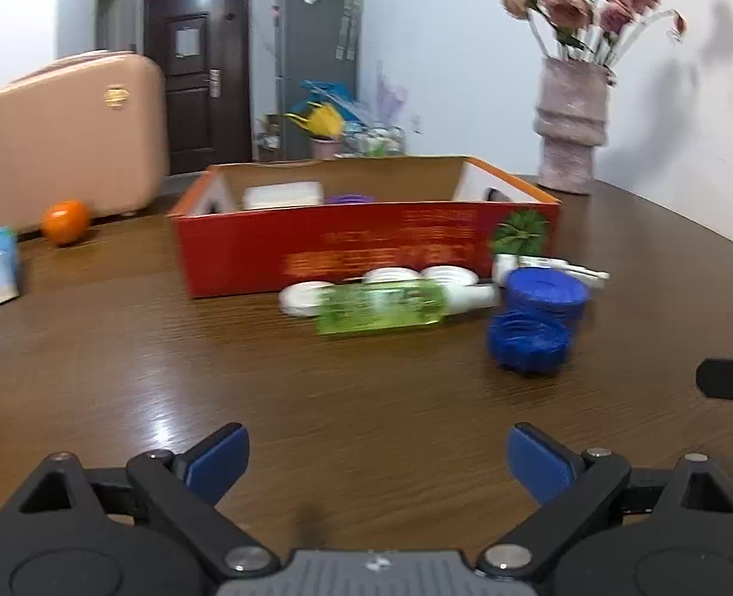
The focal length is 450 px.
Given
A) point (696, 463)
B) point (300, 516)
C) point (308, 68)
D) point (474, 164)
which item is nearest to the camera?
point (696, 463)

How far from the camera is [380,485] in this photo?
190 mm

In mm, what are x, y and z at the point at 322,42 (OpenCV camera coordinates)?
(-318, -1786, 2737)

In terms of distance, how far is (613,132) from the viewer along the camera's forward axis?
82.0 cm

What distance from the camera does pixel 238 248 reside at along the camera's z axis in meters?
0.33

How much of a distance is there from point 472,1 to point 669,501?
1.70m

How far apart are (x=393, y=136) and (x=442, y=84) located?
514 millimetres

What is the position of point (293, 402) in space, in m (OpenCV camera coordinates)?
(-0.041, 0.058, 0.241)

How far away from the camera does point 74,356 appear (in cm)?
27.3

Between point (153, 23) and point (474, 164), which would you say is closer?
point (474, 164)

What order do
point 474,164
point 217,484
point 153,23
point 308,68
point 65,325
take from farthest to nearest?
point 153,23 > point 308,68 > point 474,164 > point 65,325 > point 217,484

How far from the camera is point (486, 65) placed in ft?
4.36

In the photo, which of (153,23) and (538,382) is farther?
(153,23)

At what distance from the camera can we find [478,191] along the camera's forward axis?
1.722ft

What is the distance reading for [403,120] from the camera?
212.8cm

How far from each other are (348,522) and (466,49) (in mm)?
1665

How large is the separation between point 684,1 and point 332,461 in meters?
0.93

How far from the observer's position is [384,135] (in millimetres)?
2127

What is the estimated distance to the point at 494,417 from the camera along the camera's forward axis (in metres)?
0.23

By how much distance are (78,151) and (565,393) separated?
2.075 ft

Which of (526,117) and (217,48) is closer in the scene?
(526,117)

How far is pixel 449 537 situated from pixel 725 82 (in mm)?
822

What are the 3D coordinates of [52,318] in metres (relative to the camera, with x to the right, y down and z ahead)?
(-0.276, 0.014, 0.321)
